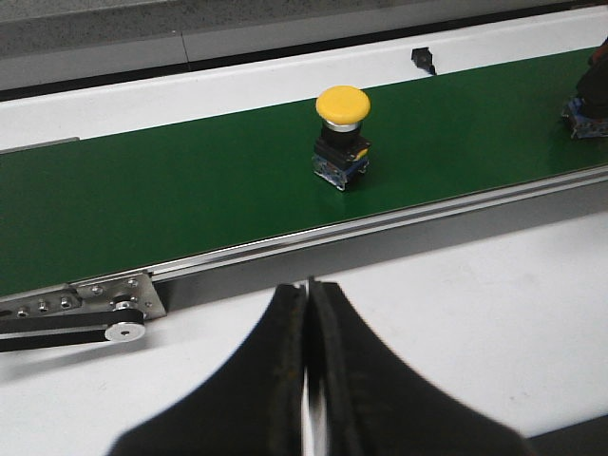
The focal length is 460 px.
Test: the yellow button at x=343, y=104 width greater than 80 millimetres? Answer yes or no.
No
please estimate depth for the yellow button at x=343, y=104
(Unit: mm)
315 millimetres
